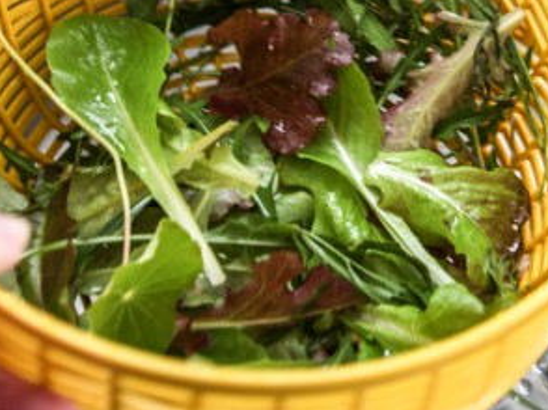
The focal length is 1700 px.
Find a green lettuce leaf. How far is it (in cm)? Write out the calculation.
Location: (148, 293)
Edges: (114, 340), (187, 235)
Apparent size = √((187 − 114)² + (340 − 235)²) = 128 px
Real size ≈ 3.8 cm
Depth = focal length × real size ÷ apparent size = 1700 × 3.8 ÷ 128 = 50.5 cm
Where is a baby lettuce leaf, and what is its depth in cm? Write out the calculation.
Location: (123, 103)
Edges: (79, 15), (215, 284)
Apparent size = √((215 − 79)² + (284 − 15)²) = 301 px
Real size ≈ 10.1 cm
Depth = focal length × real size ÷ apparent size = 1700 × 10.1 ÷ 301 = 57.0 cm
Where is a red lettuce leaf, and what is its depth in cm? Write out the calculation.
Location: (280, 295)
Edges: (194, 319), (345, 280)
Apparent size = √((345 − 194)² + (319 − 280)²) = 156 px
Real size ≈ 5.0 cm
Depth = focal length × real size ÷ apparent size = 1700 × 5.0 ÷ 156 = 54.5 cm
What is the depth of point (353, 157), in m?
0.59
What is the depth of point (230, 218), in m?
0.58
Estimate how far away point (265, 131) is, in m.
0.59
